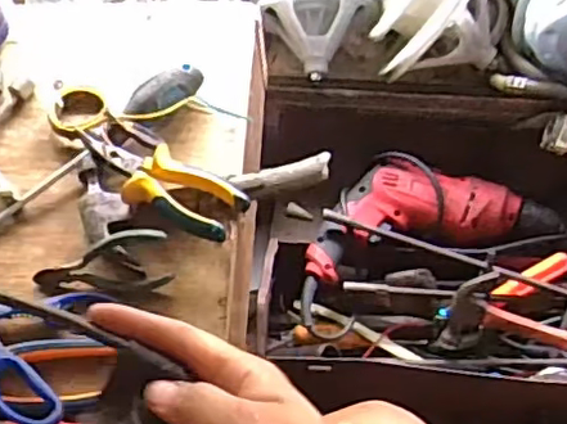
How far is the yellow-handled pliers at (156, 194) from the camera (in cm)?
60.1
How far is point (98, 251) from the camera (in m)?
0.575
